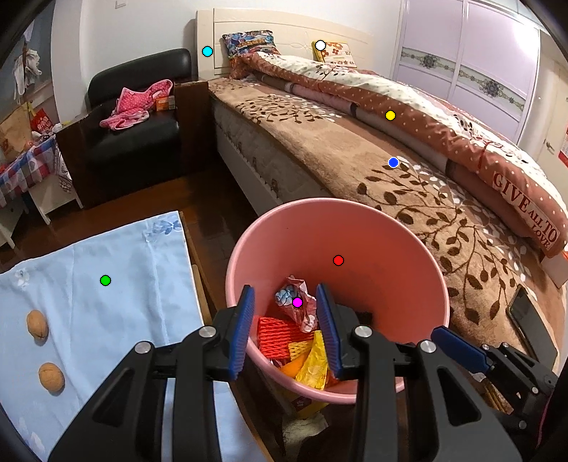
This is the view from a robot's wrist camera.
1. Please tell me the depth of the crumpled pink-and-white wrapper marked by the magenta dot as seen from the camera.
12.4 inches
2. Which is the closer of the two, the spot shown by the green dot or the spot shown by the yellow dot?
the spot shown by the green dot
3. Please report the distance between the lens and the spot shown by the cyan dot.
44.3 inches
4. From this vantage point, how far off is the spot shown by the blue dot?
15.1 inches
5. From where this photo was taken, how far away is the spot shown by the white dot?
53.7 inches
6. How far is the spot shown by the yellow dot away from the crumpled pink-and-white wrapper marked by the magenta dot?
18.6 inches
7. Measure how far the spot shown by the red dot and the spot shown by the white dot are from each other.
76.7 inches
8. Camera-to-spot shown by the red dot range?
12.1 inches
